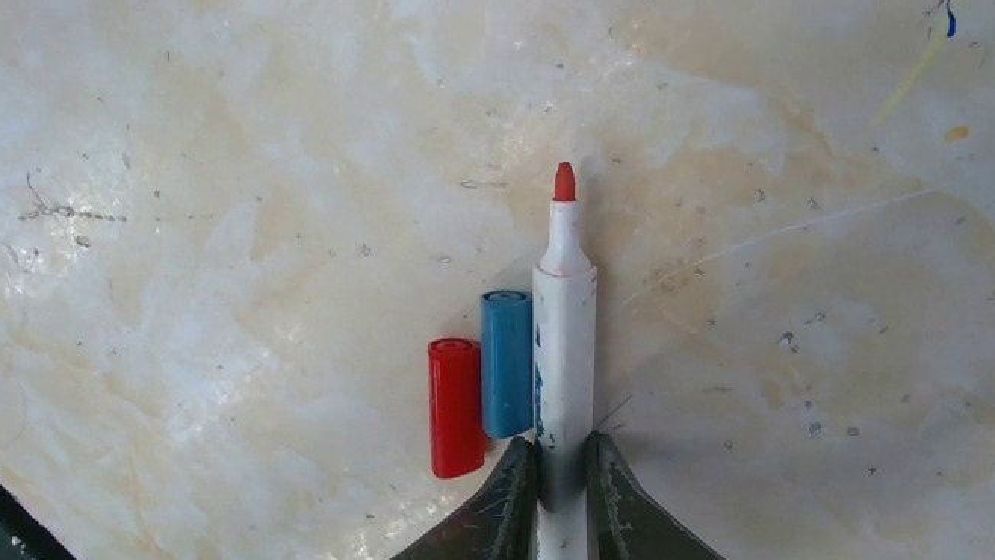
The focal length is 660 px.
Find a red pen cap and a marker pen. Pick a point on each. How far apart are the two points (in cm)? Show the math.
Red pen cap: at (452, 351), depth ≈ 14.3 cm
Marker pen: at (563, 271), depth ≈ 12.6 cm
Gap across the image ≈ 2.9 cm
Depth gap = 14.3 - 12.6 = 1.7 cm
Distance = √(gap across the image² + depth gap²) = √(2.9² + 1.7²) = 3.4 cm
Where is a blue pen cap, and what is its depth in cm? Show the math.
Location: (505, 303)
Opposite edges: (481, 364), (531, 364)
Size in the image = 531 - 481 = 50 px
Physical size ≈ 1.1 cm
Distance = focal length × physical size / size in the image = 660 × 1.1 / 50 = 14.5 cm
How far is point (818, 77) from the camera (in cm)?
11.4
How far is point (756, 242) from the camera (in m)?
0.127
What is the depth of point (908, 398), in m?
0.132
